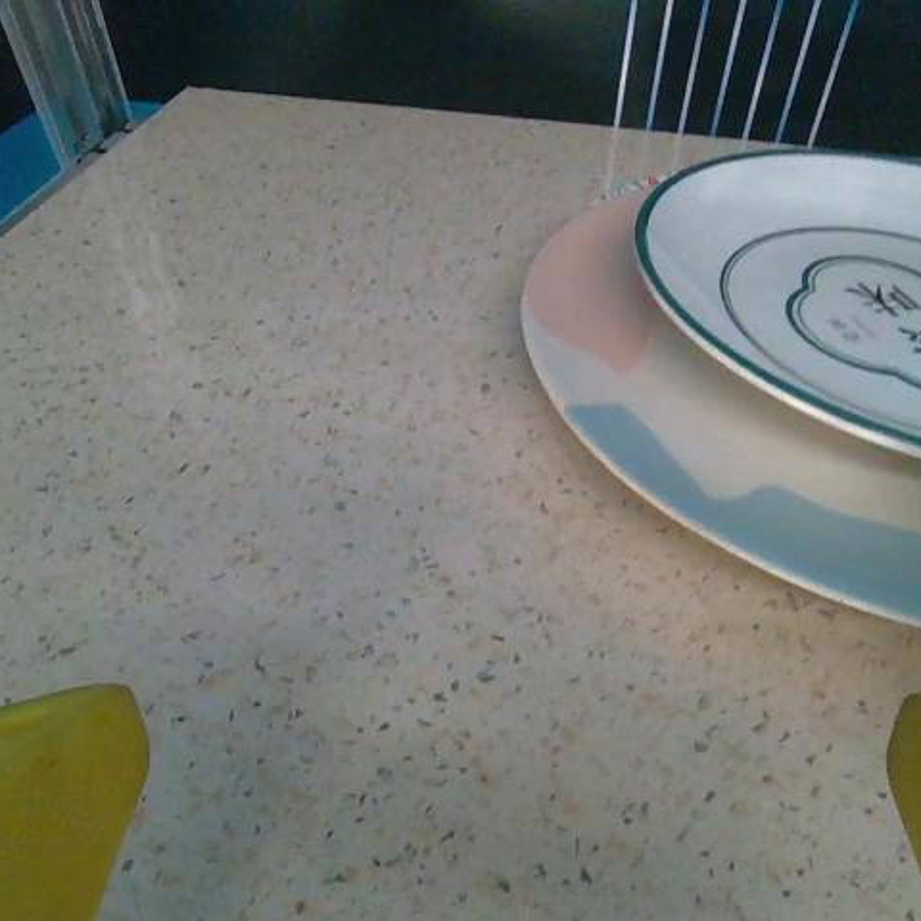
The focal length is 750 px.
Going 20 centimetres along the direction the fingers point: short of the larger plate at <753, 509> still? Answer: no
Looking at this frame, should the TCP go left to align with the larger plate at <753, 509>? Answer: no
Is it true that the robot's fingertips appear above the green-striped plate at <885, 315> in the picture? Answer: No.
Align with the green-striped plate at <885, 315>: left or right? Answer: Right, that's it.
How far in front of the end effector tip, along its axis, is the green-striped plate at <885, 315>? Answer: 19.0 centimetres from the fingertips.
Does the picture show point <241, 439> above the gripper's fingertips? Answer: Yes.
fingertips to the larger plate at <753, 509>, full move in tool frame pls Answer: Go 6.3 centimetres to the right, 2.8 centimetres down and 10.3 centimetres forward.
